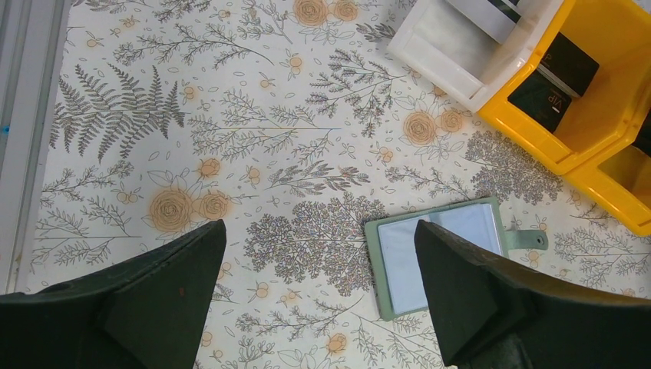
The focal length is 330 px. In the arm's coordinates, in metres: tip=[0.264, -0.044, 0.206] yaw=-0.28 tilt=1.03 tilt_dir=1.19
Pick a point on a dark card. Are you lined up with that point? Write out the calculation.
Dark card: pixel (568, 63)
Where the gripper would land if lowered straight down: (294, 233)
Gap right in the picture ≈ 0.332 m
Gap up in the picture ≈ 0.209 m
Picture right, in the arm's axes = (cos(yaw), sin(yaw)) = (cos(-0.28), sin(-0.28)) = (0.961, -0.276)
Picture up, in the arm's axes = (-sin(yaw), cos(yaw)) = (0.276, 0.961)
Move = gap right × picture right + gap up × picture up = 0.332 × (0.961, -0.276) + 0.209 × (0.276, 0.961) = (0.377, 0.109) m
Target = tip + move = (0.264, -0.044) + (0.377, 0.109) = (0.641, 0.065) m
Distance to move = √(0.377² + 0.109²) = 0.392 m
Lined up (within 0.02 m)? 0.392 ≥ 0.02, so no
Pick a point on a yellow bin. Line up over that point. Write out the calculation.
Yellow bin: pixel (604, 24)
Where the gripper would land if lowered straight down: (294, 233)
Gap right in the picture ≈ 0.349 m
Gap up in the picture ≈ 0.239 m
Picture right, in the arm's axes = (cos(yaw), sin(yaw)) = (cos(-0.28), sin(-0.28)) = (0.961, -0.276)
Picture up, in the arm's axes = (-sin(yaw), cos(yaw)) = (0.276, 0.961)
Move = gap right × picture right + gap up × picture up = 0.349 × (0.961, -0.276) + 0.239 × (0.276, 0.961) = (0.401, 0.133) m
Target = tip + move = (0.264, -0.044) + (0.401, 0.133) = (0.665, 0.089) m
Distance to move = √(0.401² + 0.133²) = 0.422 m
Lined up to begin with (within 0.02 m)? 0.422 ≥ 0.02, so no
